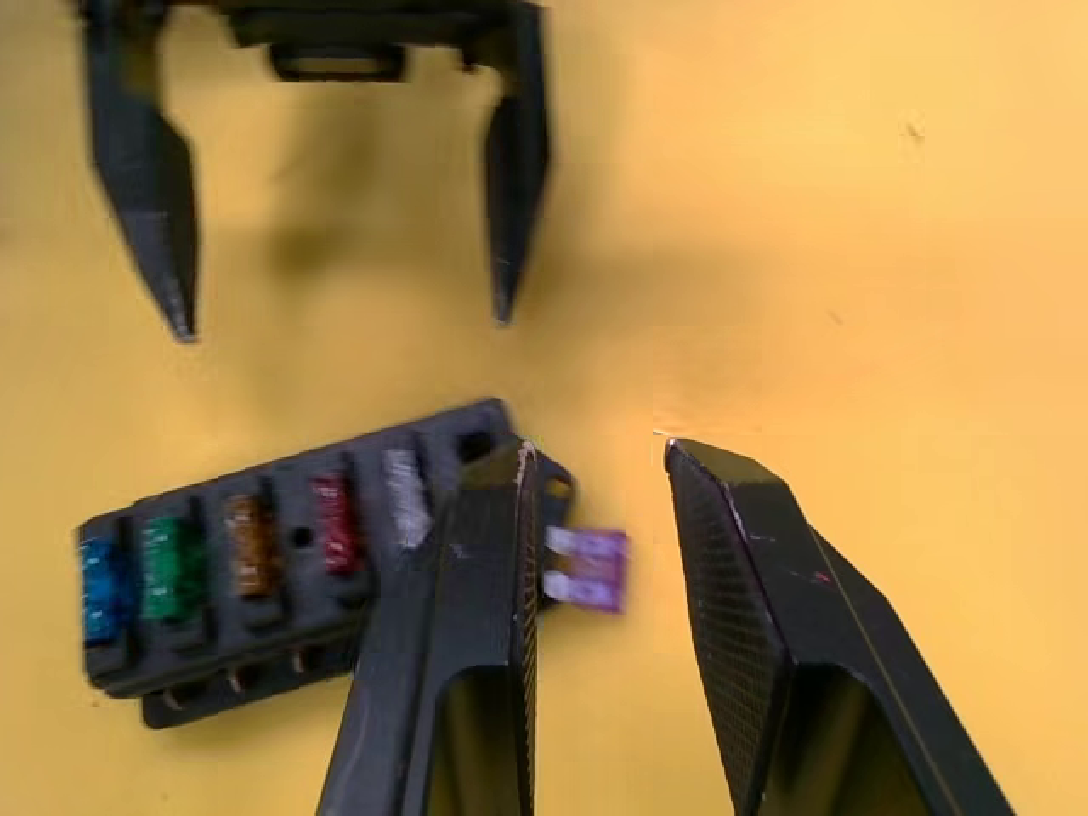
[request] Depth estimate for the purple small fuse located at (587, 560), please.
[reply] 146 millimeters
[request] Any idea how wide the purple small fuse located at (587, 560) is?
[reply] 18 millimeters
